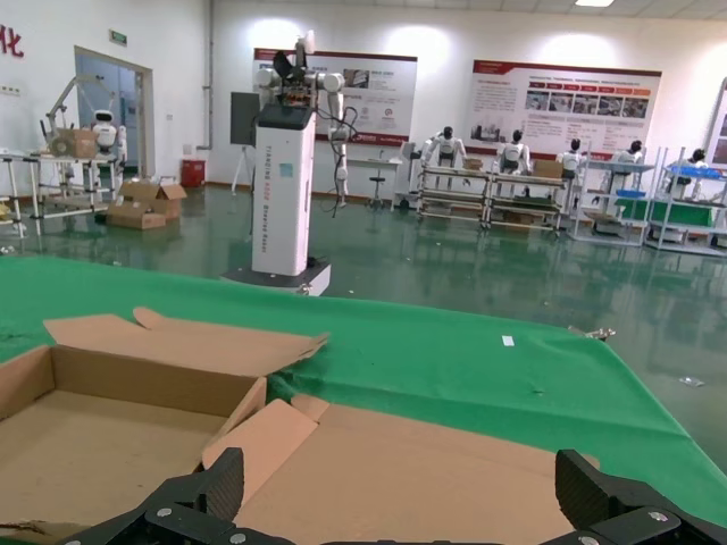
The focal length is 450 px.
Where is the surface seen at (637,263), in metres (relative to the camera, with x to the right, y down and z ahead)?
(2.897, -0.119, 4.705)

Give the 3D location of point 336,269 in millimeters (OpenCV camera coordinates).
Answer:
(-250, -47, 3828)

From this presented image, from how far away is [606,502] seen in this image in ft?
0.389

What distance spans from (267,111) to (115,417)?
2356 mm

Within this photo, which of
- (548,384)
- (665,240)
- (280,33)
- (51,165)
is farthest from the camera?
(280,33)

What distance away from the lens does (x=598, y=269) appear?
14.424 feet

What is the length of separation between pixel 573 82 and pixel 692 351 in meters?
4.486

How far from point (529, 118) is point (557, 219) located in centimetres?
147.5

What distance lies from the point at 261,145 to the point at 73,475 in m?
2.318

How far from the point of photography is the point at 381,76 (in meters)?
6.274

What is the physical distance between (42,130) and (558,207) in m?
6.101

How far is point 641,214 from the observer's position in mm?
5430

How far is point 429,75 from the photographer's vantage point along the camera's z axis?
6230mm

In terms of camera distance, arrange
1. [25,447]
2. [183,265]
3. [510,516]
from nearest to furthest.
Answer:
[510,516] < [25,447] < [183,265]

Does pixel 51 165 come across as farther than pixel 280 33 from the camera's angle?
No

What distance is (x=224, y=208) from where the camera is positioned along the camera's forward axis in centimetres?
588.4

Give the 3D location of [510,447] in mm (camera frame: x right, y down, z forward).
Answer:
(145, 174, 444)

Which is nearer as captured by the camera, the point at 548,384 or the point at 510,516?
the point at 510,516

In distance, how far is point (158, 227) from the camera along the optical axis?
4729 millimetres

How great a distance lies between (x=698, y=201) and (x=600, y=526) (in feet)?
20.842

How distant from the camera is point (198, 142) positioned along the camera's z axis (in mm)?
6890

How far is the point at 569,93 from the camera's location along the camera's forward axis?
5947mm
